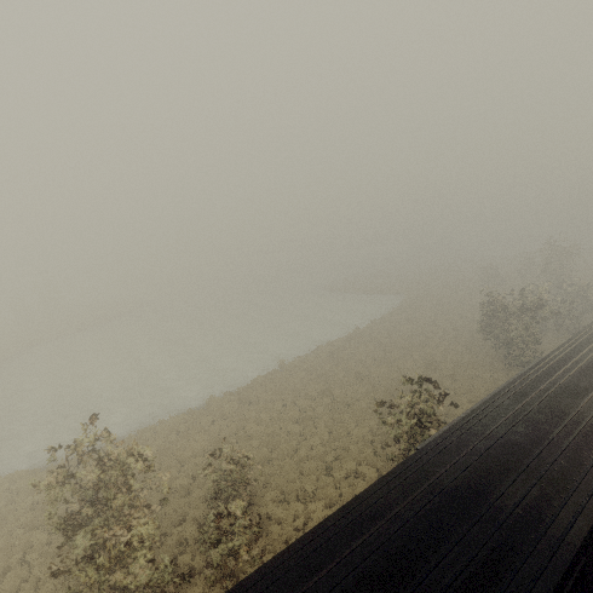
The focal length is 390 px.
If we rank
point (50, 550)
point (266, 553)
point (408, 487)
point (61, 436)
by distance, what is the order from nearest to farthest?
point (408, 487) < point (266, 553) < point (50, 550) < point (61, 436)

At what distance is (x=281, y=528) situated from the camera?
555 inches

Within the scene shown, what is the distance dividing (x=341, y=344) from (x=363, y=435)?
15060mm

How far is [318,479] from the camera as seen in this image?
16593 millimetres

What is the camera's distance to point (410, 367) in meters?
26.9

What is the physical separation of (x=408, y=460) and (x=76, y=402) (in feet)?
94.8

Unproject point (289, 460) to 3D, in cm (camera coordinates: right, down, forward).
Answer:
(-30, 765, 1741)

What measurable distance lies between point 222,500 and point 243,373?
17762 millimetres

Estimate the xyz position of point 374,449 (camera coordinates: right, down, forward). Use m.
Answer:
(3.83, 7.56, 18.43)

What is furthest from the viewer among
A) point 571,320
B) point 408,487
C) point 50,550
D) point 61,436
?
point 571,320

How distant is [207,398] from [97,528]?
15.1 meters

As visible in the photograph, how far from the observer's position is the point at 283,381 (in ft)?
90.0

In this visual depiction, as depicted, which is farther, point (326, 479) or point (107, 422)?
point (107, 422)

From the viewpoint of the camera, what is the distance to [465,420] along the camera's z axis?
10028 mm

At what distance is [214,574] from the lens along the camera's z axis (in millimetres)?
11885

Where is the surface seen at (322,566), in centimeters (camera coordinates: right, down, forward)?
(42, 438, 595)

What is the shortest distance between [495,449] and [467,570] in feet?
11.1

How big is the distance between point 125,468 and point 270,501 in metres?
5.95

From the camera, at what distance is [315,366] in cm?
2901

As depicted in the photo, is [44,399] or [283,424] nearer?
[283,424]

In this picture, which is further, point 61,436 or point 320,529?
point 61,436

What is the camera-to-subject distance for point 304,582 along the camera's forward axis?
5.70m
